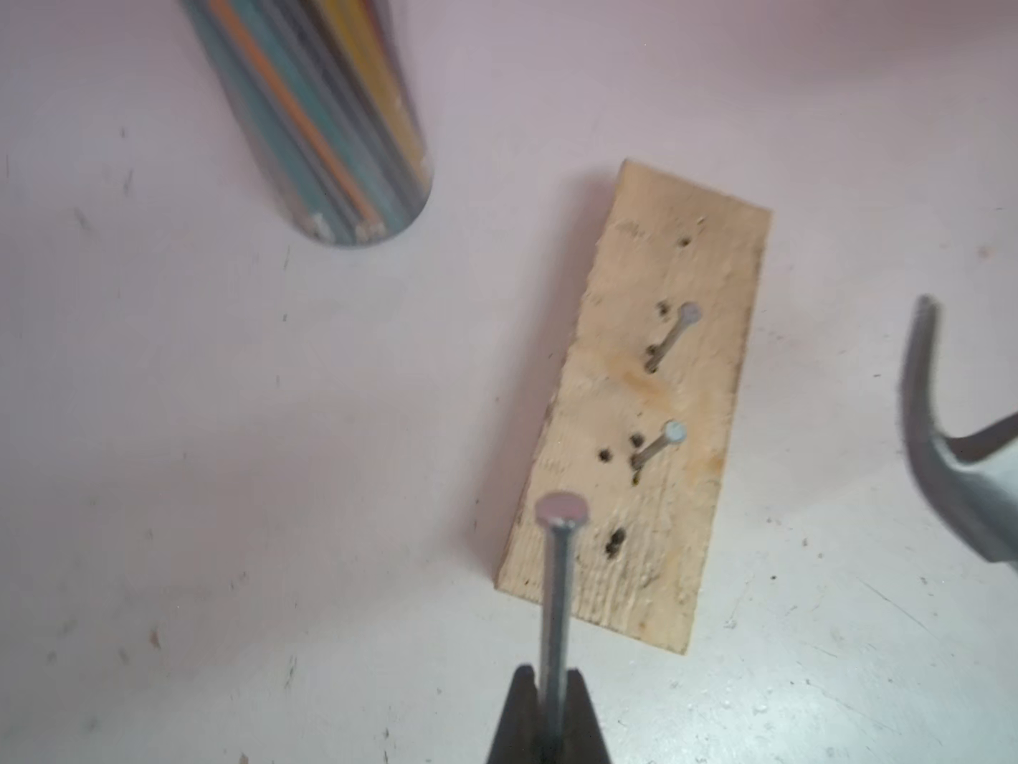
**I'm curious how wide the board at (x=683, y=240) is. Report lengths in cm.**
7.7

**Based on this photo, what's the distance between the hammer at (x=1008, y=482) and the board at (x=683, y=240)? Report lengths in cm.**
15.1

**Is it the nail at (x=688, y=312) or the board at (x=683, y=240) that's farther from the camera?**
board

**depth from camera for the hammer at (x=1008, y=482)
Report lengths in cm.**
14.6

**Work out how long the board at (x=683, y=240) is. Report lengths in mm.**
199

